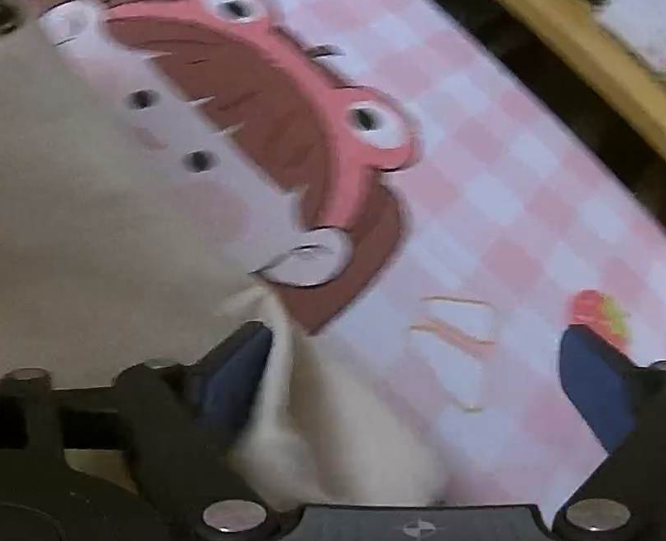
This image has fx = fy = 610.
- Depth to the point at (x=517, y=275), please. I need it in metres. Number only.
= 0.265
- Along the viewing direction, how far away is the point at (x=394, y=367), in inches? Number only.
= 8.6
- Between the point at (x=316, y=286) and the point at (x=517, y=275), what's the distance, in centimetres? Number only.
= 9.7
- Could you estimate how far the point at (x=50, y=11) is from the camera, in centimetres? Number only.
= 23.3
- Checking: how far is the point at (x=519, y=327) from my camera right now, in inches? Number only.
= 9.8
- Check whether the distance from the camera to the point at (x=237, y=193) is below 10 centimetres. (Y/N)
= N
